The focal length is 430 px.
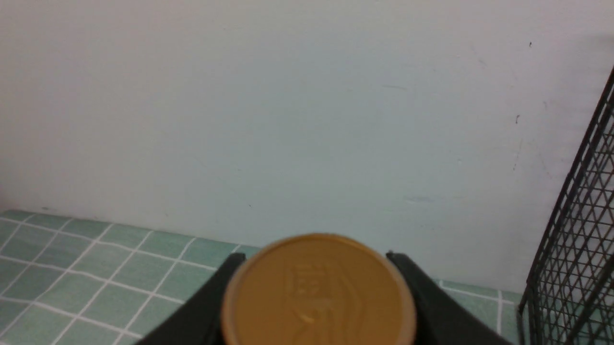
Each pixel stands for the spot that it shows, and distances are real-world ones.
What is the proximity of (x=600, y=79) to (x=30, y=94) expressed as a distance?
0.464m

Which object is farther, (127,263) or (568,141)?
(127,263)

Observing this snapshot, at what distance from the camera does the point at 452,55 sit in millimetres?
279

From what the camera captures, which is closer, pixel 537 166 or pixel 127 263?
pixel 537 166

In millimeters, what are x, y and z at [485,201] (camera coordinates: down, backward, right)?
(18, -345, 140)

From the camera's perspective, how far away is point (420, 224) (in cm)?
38.0

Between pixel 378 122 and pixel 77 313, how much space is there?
33.5 cm

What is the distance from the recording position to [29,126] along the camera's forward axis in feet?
1.435

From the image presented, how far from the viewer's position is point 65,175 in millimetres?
472

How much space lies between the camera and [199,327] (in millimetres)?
78

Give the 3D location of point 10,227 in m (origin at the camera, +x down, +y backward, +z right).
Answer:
(0.060, -0.517, -0.355)

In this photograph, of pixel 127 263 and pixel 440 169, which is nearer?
pixel 440 169

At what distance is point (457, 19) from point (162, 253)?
378 millimetres

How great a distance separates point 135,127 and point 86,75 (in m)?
0.059

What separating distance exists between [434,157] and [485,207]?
0.204 feet

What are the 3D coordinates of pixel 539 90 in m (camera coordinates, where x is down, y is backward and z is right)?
(-0.056, -0.279, 0.148)

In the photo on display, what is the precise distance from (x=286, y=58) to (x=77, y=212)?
35.2 cm

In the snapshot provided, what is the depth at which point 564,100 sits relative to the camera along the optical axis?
0.279 m

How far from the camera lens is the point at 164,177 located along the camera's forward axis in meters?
0.435

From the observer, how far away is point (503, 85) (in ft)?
0.928

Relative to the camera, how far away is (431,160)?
335 mm
